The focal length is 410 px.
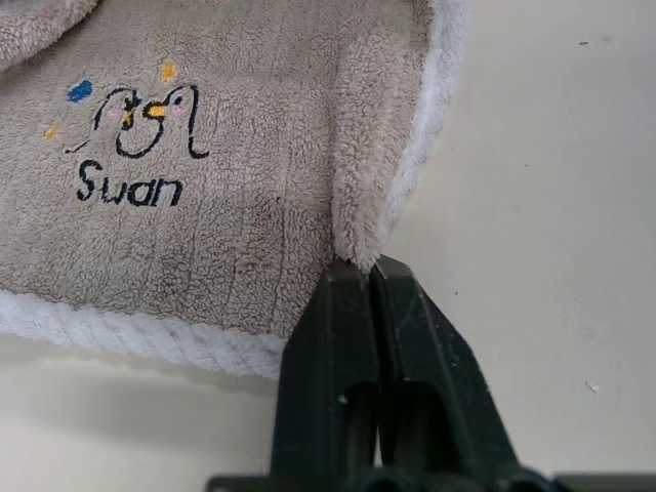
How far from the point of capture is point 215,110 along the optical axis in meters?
0.12

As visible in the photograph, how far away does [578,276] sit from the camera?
0.10 metres

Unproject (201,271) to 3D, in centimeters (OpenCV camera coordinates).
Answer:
(-3.1, 0.6, 9.9)

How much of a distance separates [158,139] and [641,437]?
14.0 centimetres

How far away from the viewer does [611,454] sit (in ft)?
0.27

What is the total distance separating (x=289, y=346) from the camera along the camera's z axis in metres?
0.07

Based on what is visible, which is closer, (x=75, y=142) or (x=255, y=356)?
(x=255, y=356)

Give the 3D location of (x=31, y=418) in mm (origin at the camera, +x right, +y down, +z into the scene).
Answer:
(-76, 44, 104)

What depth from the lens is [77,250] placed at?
0.353 feet

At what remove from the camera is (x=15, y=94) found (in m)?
0.14

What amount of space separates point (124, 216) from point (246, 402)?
6.0cm

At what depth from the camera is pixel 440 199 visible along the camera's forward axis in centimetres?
10.0

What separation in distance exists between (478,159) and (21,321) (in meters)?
0.13

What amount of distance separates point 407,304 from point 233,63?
94 millimetres

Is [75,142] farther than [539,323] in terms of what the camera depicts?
Yes

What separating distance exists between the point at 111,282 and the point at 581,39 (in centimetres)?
14.7

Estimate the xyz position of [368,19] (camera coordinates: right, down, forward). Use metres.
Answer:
(0.012, -0.064, 0.114)

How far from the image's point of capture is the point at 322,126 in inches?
4.27

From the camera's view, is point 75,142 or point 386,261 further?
point 75,142

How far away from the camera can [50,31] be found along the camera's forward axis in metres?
0.14
